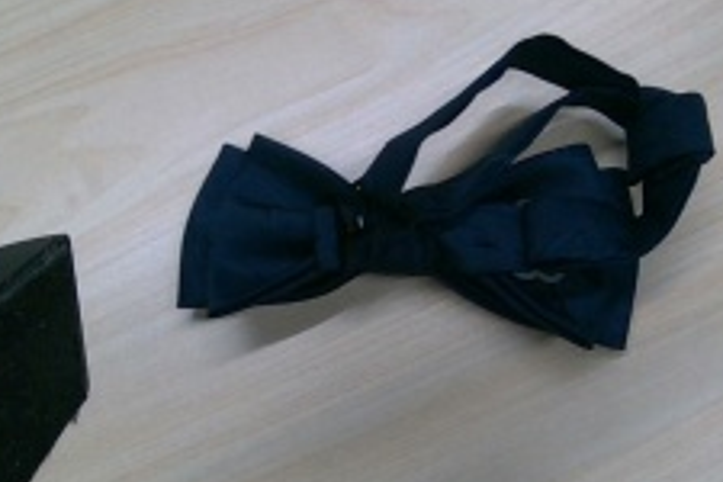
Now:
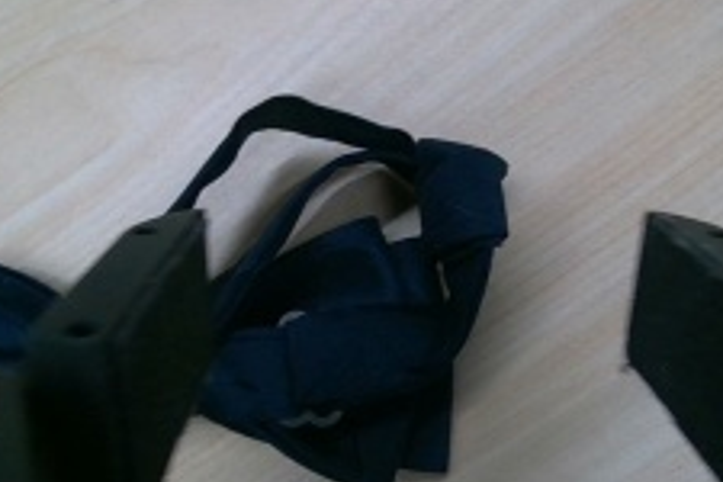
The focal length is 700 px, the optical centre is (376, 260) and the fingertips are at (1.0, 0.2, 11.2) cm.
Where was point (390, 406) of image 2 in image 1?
[591, 284]
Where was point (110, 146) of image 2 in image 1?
[368, 70]
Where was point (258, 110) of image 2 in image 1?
[522, 46]
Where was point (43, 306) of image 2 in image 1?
[309, 174]
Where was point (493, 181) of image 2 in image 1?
[702, 116]
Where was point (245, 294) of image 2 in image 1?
[492, 183]
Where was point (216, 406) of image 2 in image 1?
[456, 258]
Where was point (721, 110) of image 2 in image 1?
out of view
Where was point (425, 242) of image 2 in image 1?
[633, 164]
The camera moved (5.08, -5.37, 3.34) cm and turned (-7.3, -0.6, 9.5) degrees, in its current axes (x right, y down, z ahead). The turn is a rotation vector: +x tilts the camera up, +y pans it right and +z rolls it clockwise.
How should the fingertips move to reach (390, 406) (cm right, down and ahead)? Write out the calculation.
Same point in image 1: (591, 284)
Lens distortion: small
Corrected for the turn = (591, 284) rotated by (7.3, 0.6, -9.5) degrees = (594, 158)
Disparity in y = 158 − 406 = -248 px
Pixels from centre = 158 − 260 = -102 px
Depth = (focal length × move down − pixels from centre × move ahead) / disparity = (700 × (-5.37) − (-102) × 3.34) / (-248) = (-3759 − (-340.68)) / (-248) = -3418.32 / (-248) = 13.8 cm
Right of the camera = (x − centre x) × depth / focal length = (390 − 376) × 13.8 / 700 = 0.3 cm
Down from the camera = (y − centre y) × depth / focal length = (406 − 260) × 13.8 / 700 = 2.9 cm
From the fingertips = (right, down, depth) − fingertips = (0.3, 2.9, 13.8) − (1.0, 0.2, 11.2) = (-0.7, 2.7, 2.6) cm
If I closed now, would that point be between the fingertips? no
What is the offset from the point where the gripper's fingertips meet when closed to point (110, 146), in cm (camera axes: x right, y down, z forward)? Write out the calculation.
Same point in image 1: (368, 70)
Lens distortion: small
Corrected for the turn = (368, 70) rotated by (7.3, 0.6, -9.5) degrees = (335, -26)
Disparity in x = 335 − 110 = 225 px
Pixels from centre = 335 − 376 = -41 px
Depth = (focal length × move right − pixels from centre × move ahead) / disparity = (700 × 5.08 − (-41) × 3.34) / 225 = (3556 − (-136.94)) / 225 = 3692.94 / 225 = 16.4 cm
Right of the camera = (x − centre x) × depth / focal length = (110 − 376) × 16.4 / 700 = -6.2 cm
Down from the camera = (y − centre y) × depth / focal length = (146 − 260) × 16.4 / 700 = -2.7 cm
From the fingertips = (right, down, depth) − fingertips = (-6.2, -2.7, 16.4) − (1.0, 0.2, 11.2) = (-7.2, -2.9, 5.2) cm
If I closed now, would that point be between the fingertips? no
